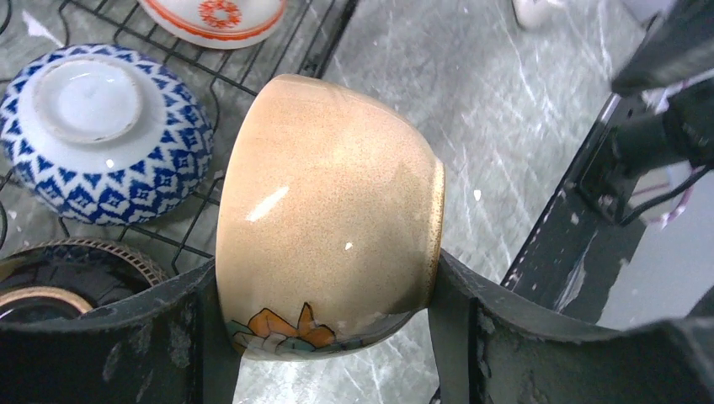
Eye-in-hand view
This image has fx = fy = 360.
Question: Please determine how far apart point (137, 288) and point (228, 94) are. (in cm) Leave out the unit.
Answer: 17.0

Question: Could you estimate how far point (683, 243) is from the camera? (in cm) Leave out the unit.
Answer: 45.9

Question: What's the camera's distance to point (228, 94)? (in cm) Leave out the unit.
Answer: 29.7

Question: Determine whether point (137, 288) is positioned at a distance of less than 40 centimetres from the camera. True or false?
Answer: True

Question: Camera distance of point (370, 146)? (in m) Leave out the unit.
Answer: 0.108

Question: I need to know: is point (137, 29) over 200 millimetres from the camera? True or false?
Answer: True

